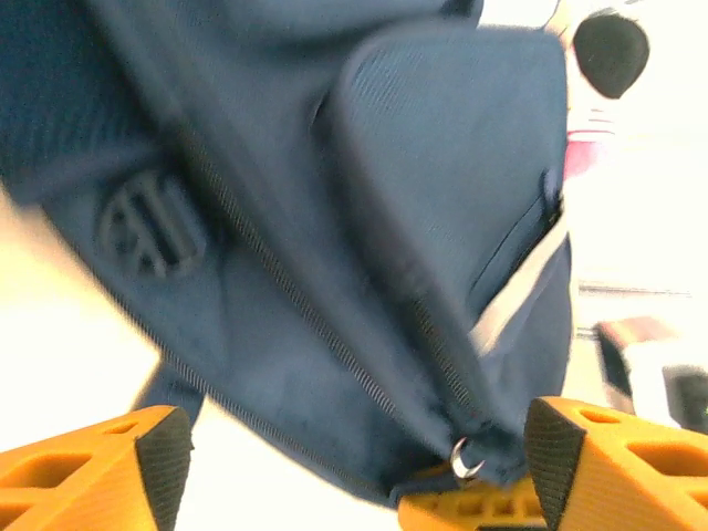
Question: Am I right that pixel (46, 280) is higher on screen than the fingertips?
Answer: Yes.

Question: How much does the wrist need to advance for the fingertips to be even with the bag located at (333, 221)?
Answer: 6.3 cm.

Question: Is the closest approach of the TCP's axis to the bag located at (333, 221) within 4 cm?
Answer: Yes.

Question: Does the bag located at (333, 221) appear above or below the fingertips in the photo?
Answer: Above.

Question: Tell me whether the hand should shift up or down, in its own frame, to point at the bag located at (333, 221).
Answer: Up.

